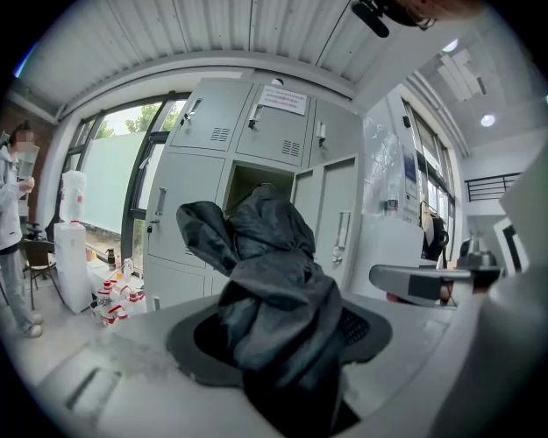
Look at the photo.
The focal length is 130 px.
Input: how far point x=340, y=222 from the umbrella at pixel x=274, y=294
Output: approx 11.3 inches
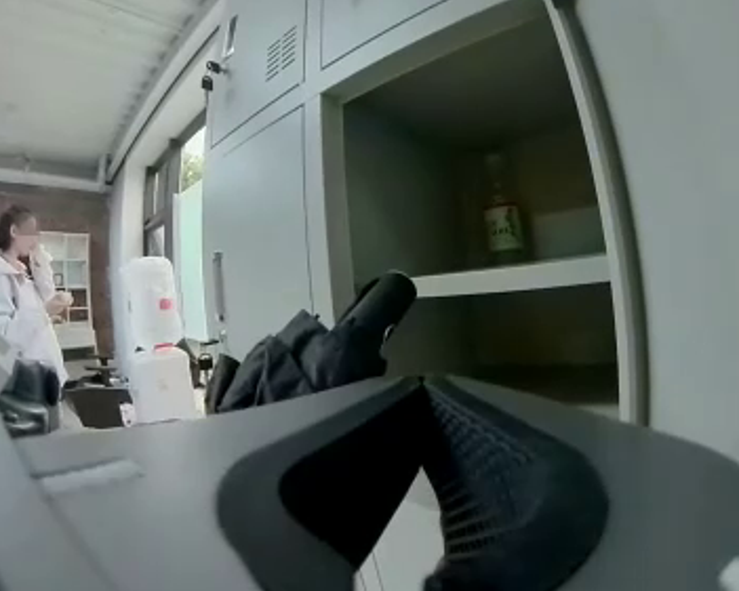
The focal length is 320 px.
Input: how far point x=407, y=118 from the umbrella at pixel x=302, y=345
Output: approx 13.9 inches
